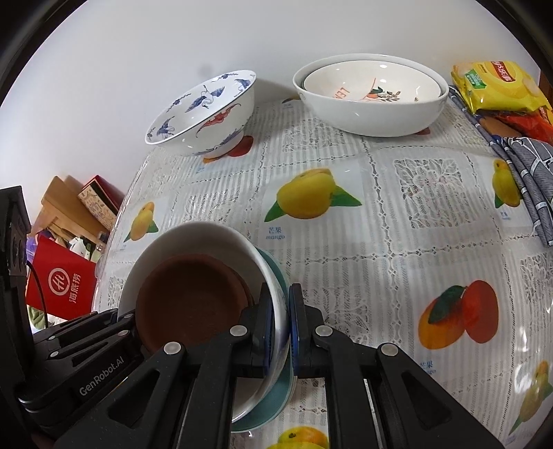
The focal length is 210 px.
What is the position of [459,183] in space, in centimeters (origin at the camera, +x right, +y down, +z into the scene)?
(18.3, -5.3, 15.6)

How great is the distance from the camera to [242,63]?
0.860 feet

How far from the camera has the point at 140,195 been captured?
31.1 cm

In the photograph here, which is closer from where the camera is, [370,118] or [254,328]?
[254,328]

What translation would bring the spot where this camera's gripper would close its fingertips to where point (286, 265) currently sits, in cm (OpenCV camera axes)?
(0.3, -1.2, 4.6)

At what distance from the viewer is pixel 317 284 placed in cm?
16.1

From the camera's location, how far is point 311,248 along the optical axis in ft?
0.578

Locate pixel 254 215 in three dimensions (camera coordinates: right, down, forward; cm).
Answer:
(-2.5, -1.9, 20.4)

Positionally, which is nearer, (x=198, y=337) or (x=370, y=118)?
(x=198, y=337)

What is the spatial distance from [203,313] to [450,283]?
0.594ft

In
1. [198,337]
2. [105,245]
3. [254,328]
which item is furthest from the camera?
[105,245]

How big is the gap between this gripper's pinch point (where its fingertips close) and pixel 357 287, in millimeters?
60

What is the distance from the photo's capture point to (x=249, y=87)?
0.662ft

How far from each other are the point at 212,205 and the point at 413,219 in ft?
0.690

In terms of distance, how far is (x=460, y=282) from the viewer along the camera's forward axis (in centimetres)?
12.2

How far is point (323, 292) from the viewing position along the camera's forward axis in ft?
0.513

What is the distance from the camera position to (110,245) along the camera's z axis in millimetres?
280

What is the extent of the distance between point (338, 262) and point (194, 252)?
0.109 m

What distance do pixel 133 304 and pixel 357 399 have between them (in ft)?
0.479

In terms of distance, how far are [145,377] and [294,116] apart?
0.329 meters

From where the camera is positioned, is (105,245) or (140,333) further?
(105,245)

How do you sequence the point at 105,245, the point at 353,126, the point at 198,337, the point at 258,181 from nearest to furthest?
the point at 198,337, the point at 353,126, the point at 258,181, the point at 105,245

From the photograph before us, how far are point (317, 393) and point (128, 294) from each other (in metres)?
0.152

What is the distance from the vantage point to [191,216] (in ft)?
0.786

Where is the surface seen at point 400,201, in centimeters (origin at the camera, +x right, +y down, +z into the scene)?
(10.8, -3.1, 17.0)

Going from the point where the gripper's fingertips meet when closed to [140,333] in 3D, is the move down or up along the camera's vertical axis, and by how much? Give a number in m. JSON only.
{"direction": "down", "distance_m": 0.021}

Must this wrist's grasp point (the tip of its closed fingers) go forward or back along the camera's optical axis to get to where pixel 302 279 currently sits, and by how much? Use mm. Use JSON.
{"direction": "forward", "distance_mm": 37}
